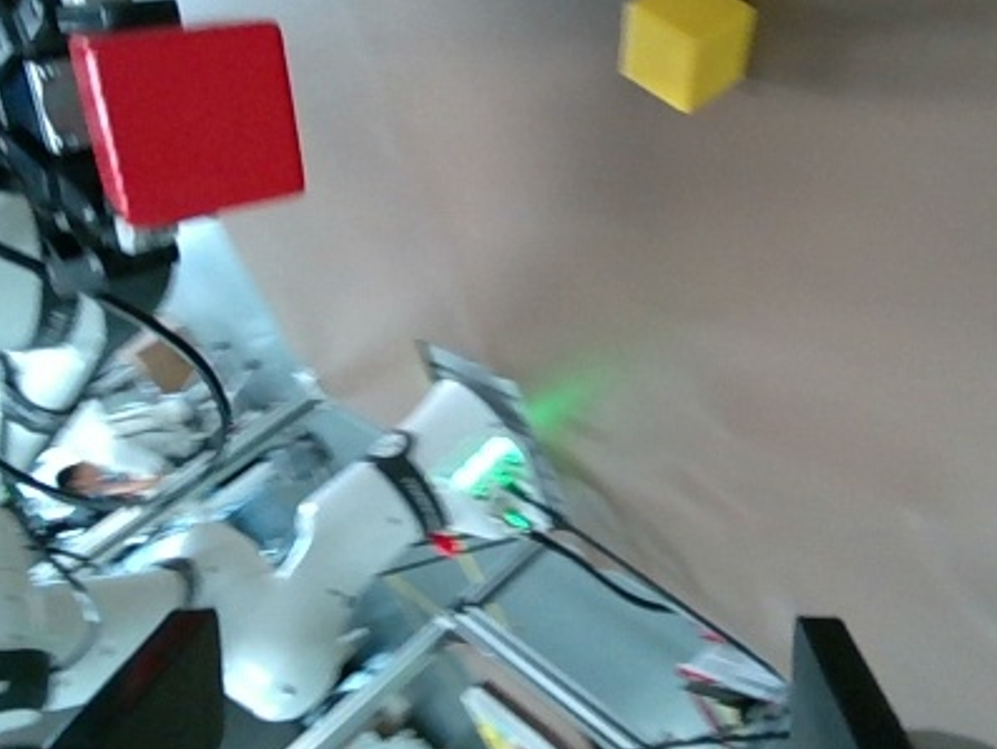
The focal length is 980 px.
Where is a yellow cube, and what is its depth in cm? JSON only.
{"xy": [689, 43], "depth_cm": 50.7}
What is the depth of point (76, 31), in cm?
30.7
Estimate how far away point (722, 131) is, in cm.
60.3
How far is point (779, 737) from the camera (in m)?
1.04
